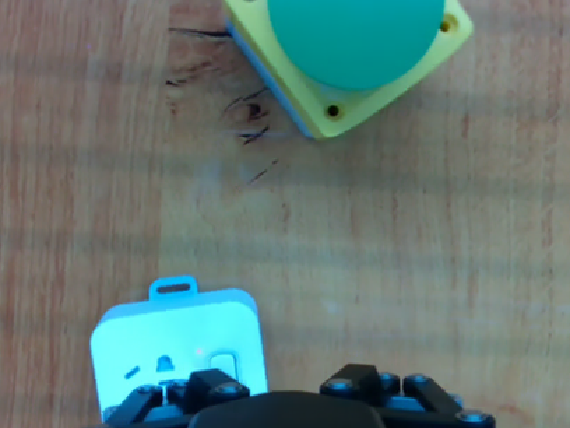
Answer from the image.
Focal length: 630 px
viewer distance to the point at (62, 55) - 0.290 metres.
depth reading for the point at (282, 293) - 0.311 metres.
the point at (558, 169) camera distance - 0.316 metres.
